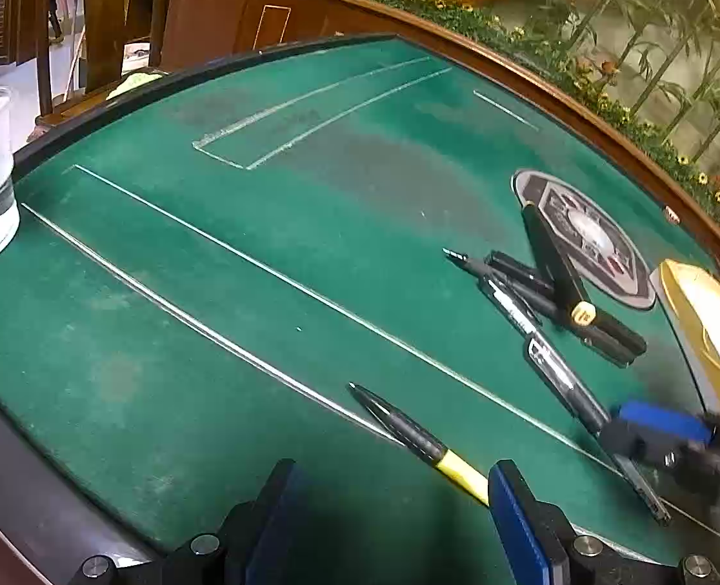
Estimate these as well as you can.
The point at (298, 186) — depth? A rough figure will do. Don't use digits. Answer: twenty-four centimetres
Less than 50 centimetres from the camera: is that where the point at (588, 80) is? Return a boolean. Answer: false
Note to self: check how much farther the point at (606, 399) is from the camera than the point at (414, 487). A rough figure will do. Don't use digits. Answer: seven centimetres
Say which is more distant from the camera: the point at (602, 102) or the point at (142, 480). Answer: the point at (602, 102)
